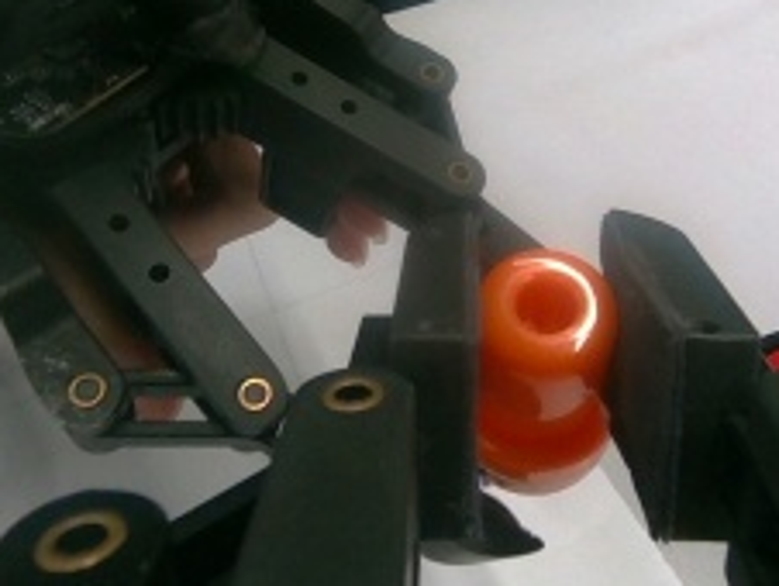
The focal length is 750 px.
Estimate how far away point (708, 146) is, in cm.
33.9
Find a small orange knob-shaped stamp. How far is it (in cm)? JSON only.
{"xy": [549, 311], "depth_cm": 9.3}
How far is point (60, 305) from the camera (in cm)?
10.5
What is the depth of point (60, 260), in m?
0.110
